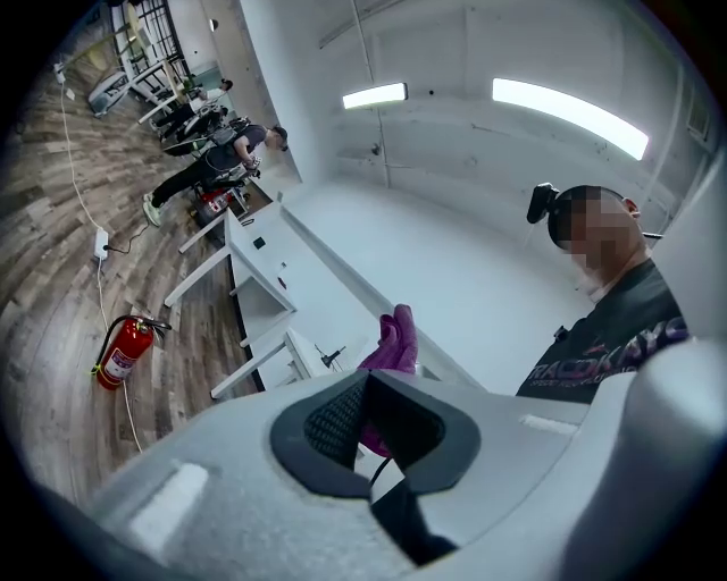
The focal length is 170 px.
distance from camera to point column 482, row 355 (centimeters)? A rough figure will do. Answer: 104 centimeters
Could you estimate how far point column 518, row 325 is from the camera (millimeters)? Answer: 1095 millimeters
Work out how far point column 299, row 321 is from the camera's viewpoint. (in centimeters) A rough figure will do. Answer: 165 centimeters
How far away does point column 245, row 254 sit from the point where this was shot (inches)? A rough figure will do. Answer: 44 inches
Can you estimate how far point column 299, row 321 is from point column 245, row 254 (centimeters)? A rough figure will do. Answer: 83 centimeters
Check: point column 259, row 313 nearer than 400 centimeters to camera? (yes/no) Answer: yes
